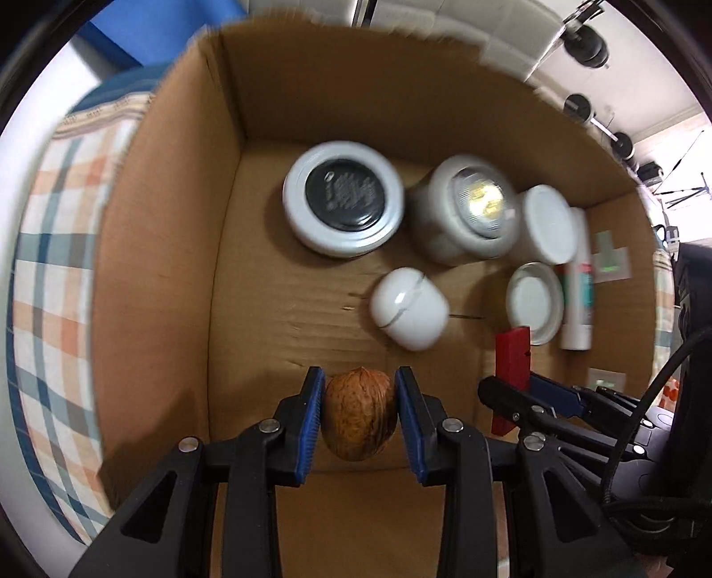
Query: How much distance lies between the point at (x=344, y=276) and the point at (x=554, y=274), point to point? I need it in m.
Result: They're about 0.178 m apart.
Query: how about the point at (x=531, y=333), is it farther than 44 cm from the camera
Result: no
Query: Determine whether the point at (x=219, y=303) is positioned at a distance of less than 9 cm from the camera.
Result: no
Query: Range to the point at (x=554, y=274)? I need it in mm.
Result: The depth is 190 mm.
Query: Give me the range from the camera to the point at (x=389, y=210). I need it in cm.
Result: About 16.2 cm.
